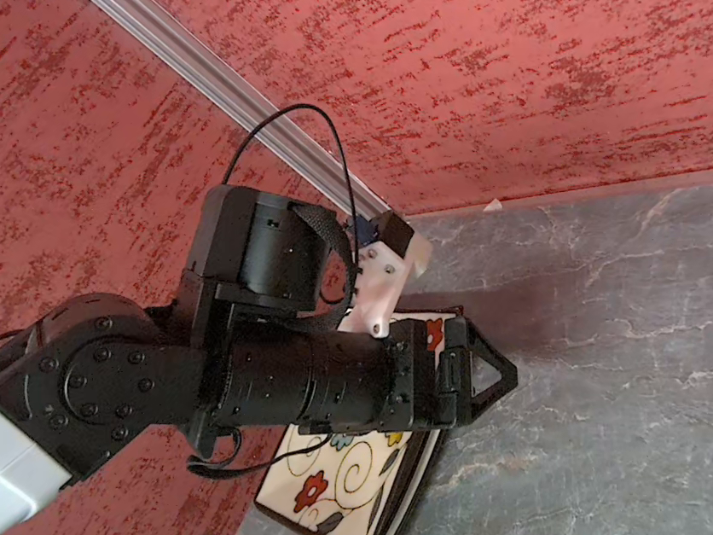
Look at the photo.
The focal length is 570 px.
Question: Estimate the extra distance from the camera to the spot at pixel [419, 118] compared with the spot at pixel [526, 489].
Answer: 0.197 meters

